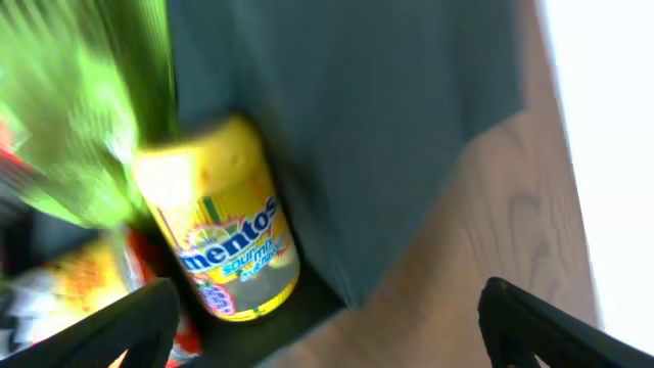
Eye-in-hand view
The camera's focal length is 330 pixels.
1. Is the green bag located at 61,102 located on the left relative to the gripper in this image?
Yes.
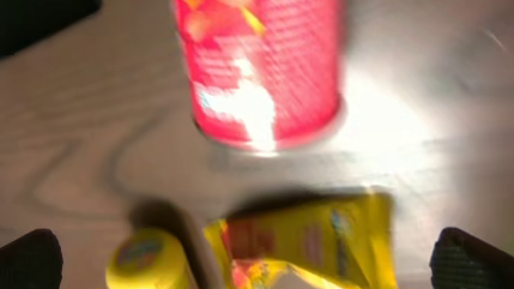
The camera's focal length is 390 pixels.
2. Is the yellow packet located on the left relative to the gripper in this image?
No.
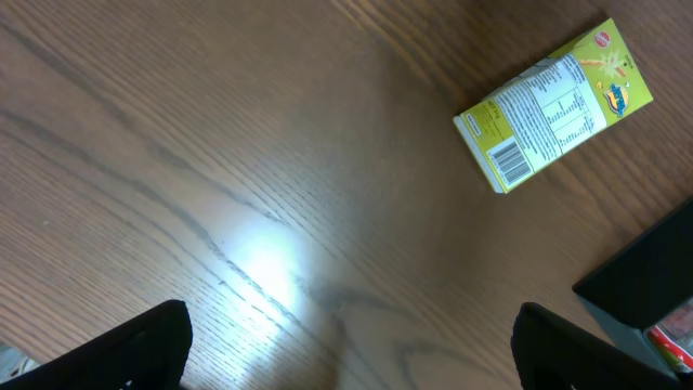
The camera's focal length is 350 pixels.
3. Is the small yellow-green carton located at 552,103 located on the left relative to the gripper in this image?
No.
